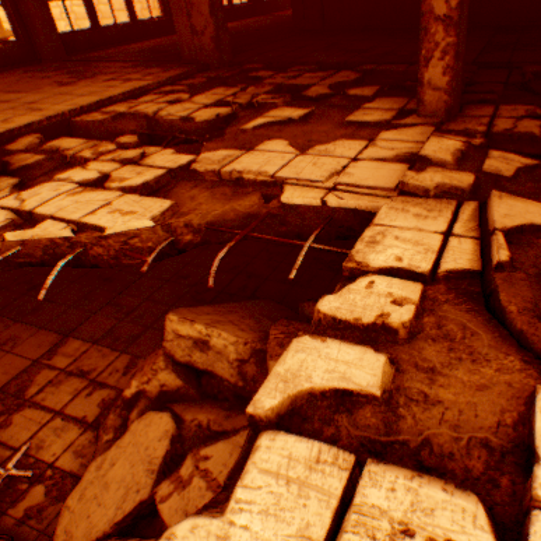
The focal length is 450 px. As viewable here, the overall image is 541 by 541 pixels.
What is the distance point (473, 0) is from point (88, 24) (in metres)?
55.5

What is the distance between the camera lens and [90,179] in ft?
14.7

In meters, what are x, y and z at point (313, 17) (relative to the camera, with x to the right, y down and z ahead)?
(1.27, -7.09, 12.32)

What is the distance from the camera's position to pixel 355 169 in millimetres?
3830

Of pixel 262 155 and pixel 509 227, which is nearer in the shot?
pixel 509 227

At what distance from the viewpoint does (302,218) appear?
3.73m

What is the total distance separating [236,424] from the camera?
4.39 meters

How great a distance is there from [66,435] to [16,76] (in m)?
7.82

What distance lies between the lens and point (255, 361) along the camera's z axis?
4.69 metres

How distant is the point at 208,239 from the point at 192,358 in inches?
59.6

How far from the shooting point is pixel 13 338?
757 cm

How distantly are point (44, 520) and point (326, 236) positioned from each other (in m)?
4.07

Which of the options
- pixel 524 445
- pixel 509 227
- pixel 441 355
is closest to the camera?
pixel 524 445

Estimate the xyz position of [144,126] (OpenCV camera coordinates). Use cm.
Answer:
(-163, -195, 630)

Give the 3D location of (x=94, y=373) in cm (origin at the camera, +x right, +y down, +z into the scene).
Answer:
(-235, 141, 661)

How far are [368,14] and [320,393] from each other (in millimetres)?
12326

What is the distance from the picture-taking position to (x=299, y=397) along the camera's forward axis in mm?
1969

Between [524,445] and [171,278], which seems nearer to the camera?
[524,445]

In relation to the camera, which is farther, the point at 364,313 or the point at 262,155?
the point at 262,155

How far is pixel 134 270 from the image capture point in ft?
28.8

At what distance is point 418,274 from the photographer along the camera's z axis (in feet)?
8.28

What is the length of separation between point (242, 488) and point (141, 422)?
10.9 ft

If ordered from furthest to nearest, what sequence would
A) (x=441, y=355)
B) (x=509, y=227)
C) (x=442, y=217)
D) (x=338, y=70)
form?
(x=338, y=70), (x=442, y=217), (x=509, y=227), (x=441, y=355)
